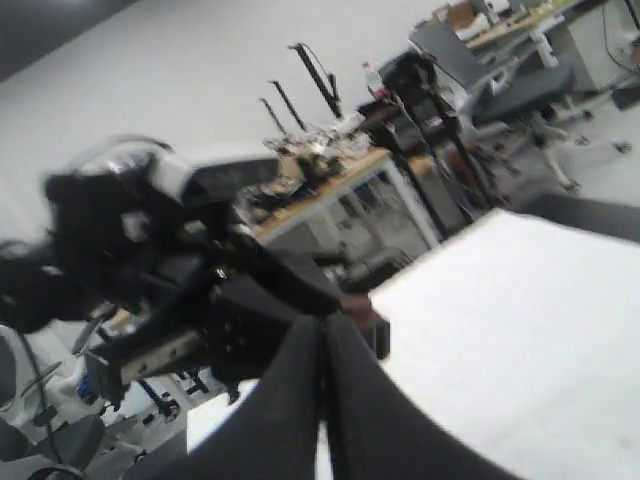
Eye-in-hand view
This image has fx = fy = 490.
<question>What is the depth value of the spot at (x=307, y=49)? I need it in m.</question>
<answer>~2.103m</answer>
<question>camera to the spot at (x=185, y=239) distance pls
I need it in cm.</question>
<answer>~27.3cm</answer>
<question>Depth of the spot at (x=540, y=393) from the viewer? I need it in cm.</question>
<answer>~43.0cm</answer>
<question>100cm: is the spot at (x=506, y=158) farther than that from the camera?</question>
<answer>Yes</answer>
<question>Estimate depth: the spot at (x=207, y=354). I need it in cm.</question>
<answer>~23.9cm</answer>
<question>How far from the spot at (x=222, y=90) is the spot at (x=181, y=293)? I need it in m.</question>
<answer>~4.517m</answer>
